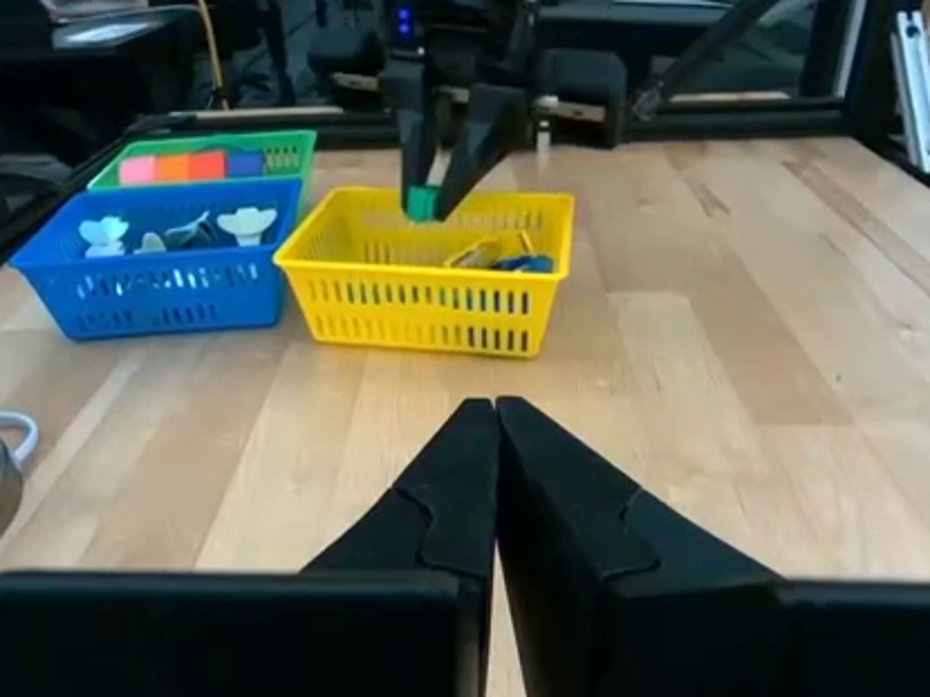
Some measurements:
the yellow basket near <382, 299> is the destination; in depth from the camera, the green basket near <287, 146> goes closer
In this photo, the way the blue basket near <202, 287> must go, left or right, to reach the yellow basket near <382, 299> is right.
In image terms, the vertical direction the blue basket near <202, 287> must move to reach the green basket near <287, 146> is up.
